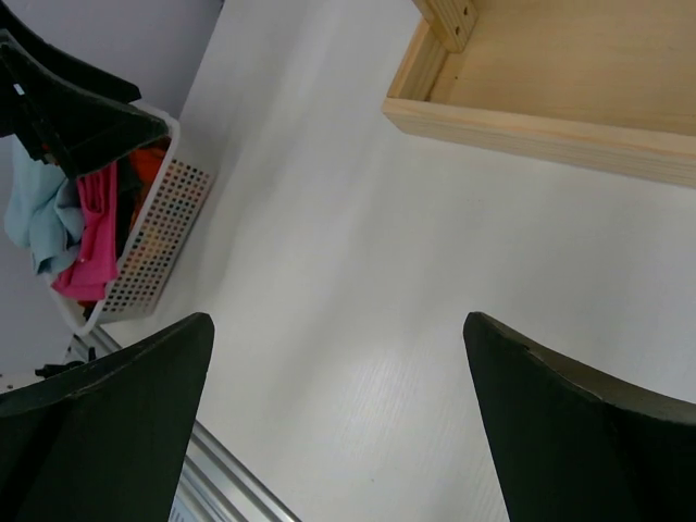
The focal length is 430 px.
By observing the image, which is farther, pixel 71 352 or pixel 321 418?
pixel 71 352

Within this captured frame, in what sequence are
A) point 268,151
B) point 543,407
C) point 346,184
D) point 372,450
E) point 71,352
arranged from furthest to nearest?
point 71,352 → point 268,151 → point 346,184 → point 372,450 → point 543,407

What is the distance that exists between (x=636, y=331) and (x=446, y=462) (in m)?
0.187

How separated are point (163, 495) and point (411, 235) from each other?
36.7 centimetres

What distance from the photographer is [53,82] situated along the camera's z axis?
28.9 centimetres

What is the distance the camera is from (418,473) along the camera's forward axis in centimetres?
38.2

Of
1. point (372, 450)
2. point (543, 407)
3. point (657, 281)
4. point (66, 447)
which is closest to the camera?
point (66, 447)

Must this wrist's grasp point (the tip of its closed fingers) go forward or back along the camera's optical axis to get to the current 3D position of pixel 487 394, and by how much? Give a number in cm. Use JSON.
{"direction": "back", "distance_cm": 2.1}

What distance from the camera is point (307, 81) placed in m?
0.610

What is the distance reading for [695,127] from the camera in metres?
0.319

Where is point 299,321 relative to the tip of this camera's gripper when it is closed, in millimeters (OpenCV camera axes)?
(-54, 48, 361)

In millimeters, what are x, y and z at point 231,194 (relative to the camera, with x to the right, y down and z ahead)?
(-179, -108, 654)

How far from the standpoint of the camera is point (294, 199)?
1.856 feet

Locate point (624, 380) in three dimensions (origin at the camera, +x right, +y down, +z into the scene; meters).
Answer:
(0.204, 0.085, 0.310)

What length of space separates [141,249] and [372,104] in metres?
0.386

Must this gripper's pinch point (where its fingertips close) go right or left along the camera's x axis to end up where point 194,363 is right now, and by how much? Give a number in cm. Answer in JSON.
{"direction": "left", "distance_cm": 4.4}

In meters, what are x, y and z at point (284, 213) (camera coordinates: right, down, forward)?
(-0.085, -0.068, 0.571)

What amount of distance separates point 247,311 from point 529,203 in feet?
1.210

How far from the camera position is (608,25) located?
374 millimetres

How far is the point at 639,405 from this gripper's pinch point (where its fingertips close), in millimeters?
92

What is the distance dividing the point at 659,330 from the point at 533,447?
0.276m

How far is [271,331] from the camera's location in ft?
1.749

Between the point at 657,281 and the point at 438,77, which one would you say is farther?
the point at 438,77

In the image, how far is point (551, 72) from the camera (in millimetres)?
394

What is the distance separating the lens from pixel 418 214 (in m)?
0.448

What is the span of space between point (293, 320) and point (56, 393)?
439 millimetres

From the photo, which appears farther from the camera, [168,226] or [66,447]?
[168,226]
